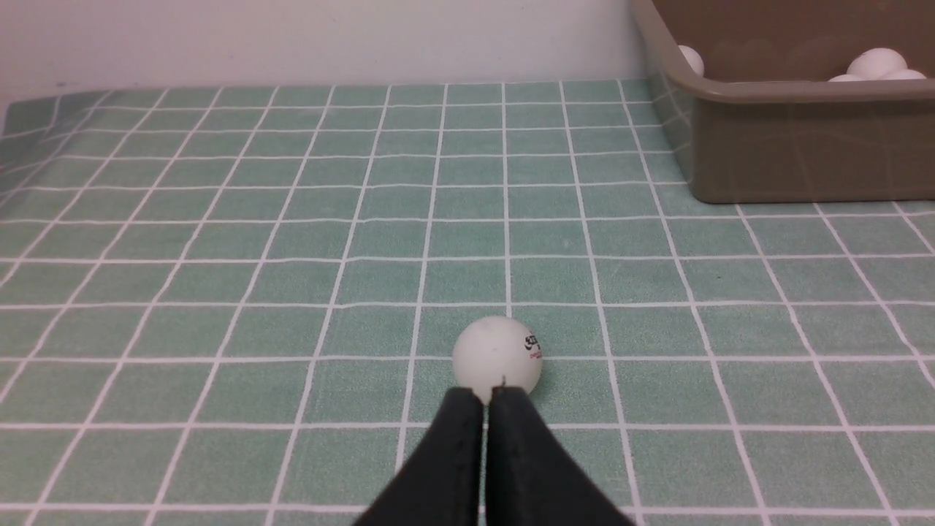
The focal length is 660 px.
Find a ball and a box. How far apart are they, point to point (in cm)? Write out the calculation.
Ball: at (498, 349), depth ~ 27.0 cm
Box: at (787, 137), depth ~ 34.9 cm
Gap across the image ~ 18.6 cm
Depth gap = 34.9 - 27.0 = 7.9 cm
Straight-line distance = sqrt(gap across the image**2 + depth gap**2) = sqrt(18.6**2 + 7.9**2) = 20.2 cm
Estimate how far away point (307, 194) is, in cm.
41.8
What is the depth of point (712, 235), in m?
0.373
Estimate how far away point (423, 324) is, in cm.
32.5
